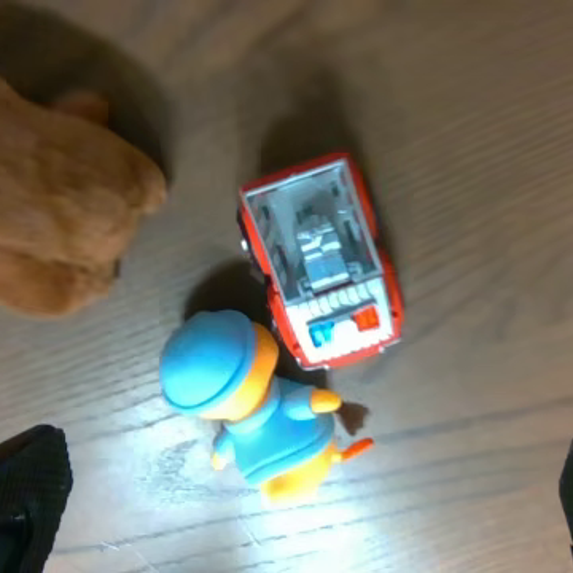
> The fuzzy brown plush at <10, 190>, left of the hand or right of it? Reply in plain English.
Left, I think.
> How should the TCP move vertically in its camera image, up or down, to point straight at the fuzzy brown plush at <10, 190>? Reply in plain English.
The gripper should go up.
